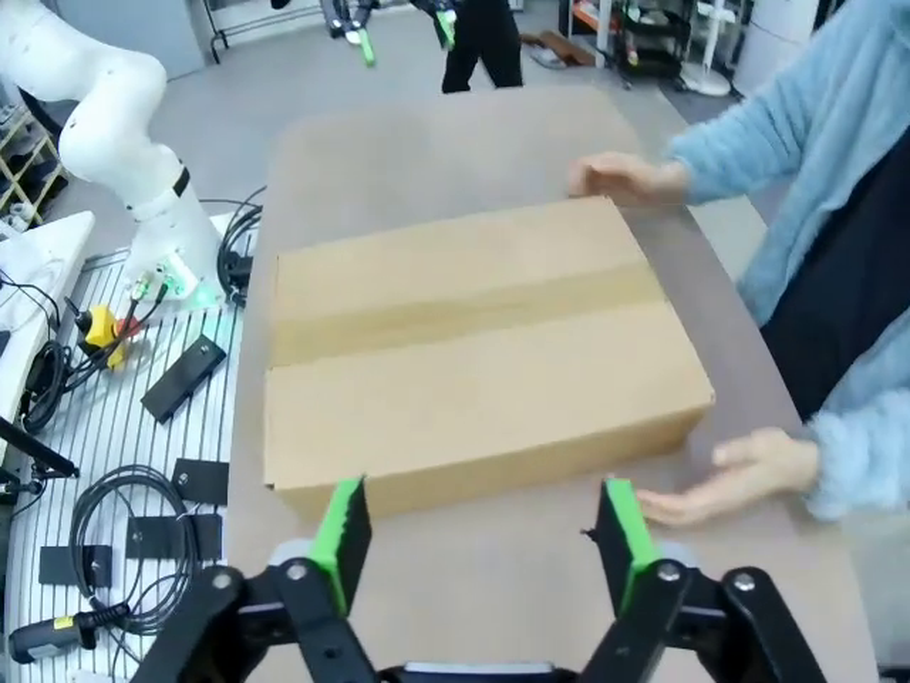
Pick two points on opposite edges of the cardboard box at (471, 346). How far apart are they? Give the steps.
Physical size ≈ 26.2 cm
Edge pixels: (446, 221), (500, 491)
Size in pixels = √((500 - 446)² + (491 - 221)²) = 275 px
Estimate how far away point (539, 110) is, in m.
0.785
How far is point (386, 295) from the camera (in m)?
0.446
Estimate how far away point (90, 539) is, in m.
0.563
